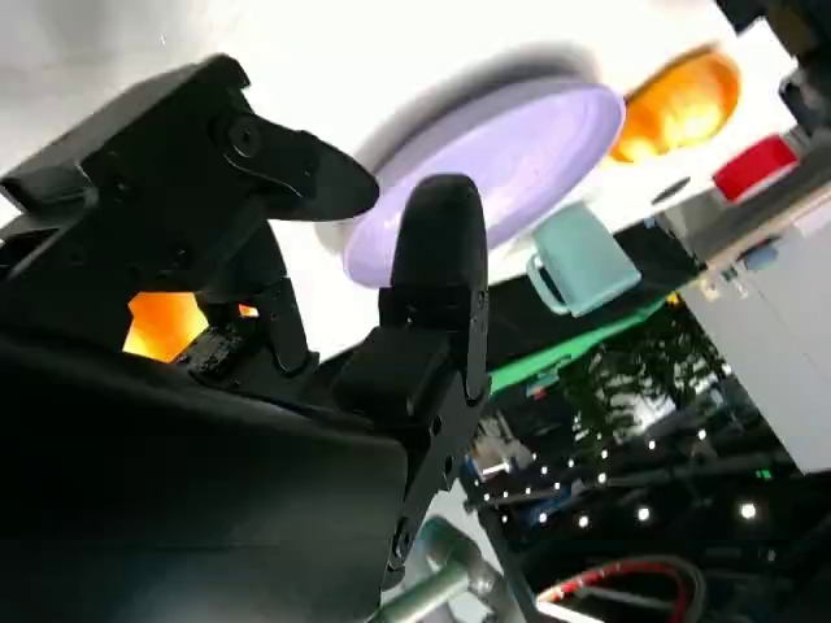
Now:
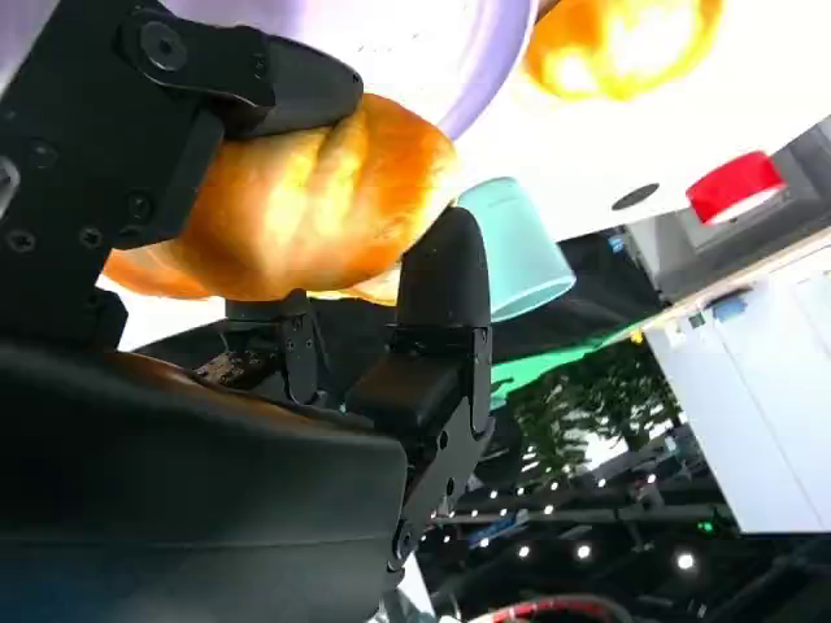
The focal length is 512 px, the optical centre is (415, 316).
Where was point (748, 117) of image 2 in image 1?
[760, 118]
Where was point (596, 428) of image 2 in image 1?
[641, 391]
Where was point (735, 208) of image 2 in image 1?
[757, 186]
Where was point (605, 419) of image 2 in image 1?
[649, 381]
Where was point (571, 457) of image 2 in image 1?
[620, 423]
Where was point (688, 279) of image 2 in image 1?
[715, 237]
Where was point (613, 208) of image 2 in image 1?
[653, 203]
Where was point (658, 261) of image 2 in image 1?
[684, 224]
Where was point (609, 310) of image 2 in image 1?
[654, 283]
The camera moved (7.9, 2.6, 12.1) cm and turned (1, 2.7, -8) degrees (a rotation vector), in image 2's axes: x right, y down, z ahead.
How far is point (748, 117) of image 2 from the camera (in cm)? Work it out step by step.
In image 1: (760, 118)
Lens distortion: small
Without the rotation = (760, 118) rotated by (-1, -2.7, 8) degrees = (747, 180)
Disparity in y = 180 - 117 = 63 px
Pixels from centre = 180 - 316 = -136 px
Depth = (focal length * move down - pixels from centre * move ahead) / disparity = (512 * 2.6 - (-136) * 12.1) / 63 = (1331.2 - (-1645.6)) / 63 = 2976.8 / 63 = 47.3 cm
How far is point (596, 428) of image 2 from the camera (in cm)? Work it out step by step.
In image 1: (641, 391)
Lens distortion: small
Without the rotation = (641, 391) rotated by (-1, -2.7, 8) degrees = (601, 427)
Disparity in x = 601 - 596 = 5 px, too small to triangulate
Depth: about 392.9 cm
